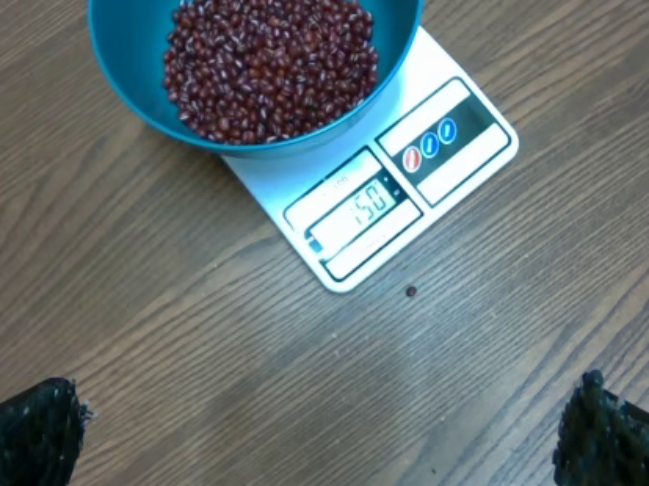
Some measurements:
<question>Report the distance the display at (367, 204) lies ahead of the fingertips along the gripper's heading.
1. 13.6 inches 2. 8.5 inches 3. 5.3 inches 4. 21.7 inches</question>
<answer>2</answer>
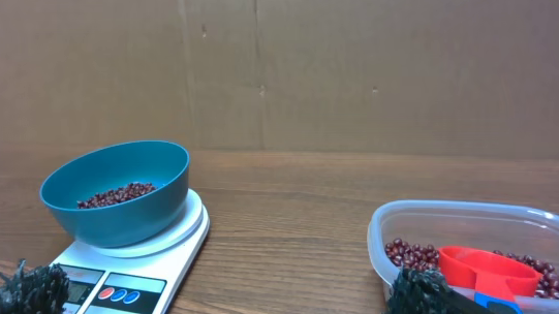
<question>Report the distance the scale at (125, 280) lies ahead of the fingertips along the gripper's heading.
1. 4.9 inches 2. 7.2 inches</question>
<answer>2</answer>
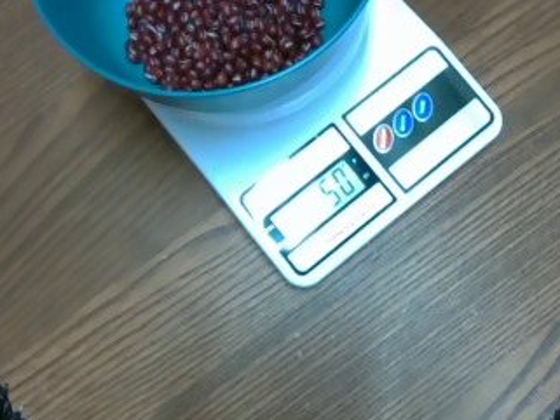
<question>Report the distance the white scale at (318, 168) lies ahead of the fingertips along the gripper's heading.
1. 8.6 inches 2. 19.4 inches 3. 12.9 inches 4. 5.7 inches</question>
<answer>1</answer>
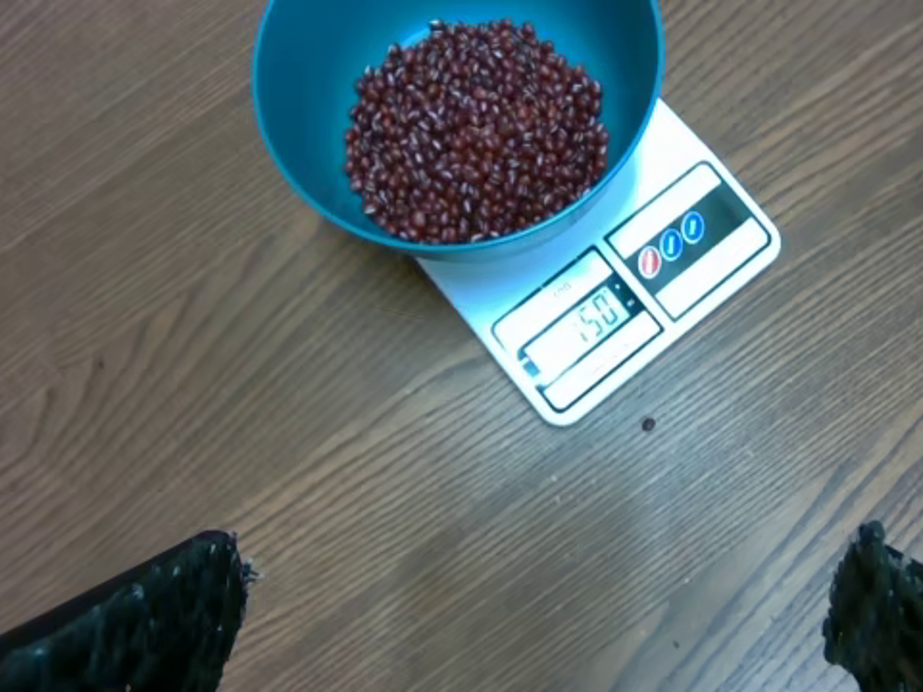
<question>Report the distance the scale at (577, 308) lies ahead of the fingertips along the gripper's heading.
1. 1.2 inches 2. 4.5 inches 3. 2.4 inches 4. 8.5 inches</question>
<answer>4</answer>
